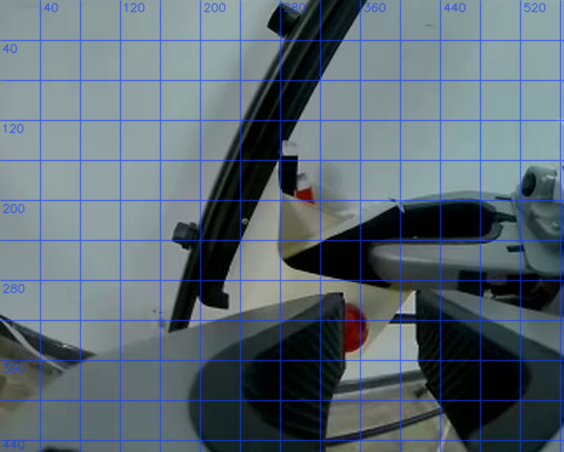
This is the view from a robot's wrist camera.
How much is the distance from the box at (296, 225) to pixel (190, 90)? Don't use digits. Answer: Thirteen centimetres.
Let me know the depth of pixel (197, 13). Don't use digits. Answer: Seventeen centimetres.
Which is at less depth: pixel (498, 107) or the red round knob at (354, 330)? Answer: The red round knob at (354, 330).
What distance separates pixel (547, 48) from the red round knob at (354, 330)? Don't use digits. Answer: Forty-three centimetres.
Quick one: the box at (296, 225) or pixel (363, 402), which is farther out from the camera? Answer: Pixel (363, 402).
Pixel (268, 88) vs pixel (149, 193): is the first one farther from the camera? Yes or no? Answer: No.
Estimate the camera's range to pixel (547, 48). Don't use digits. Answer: Eighteen centimetres.
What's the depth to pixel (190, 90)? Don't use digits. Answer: Twenty centimetres.
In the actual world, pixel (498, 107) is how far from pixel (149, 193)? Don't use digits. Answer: Thirty-nine centimetres.
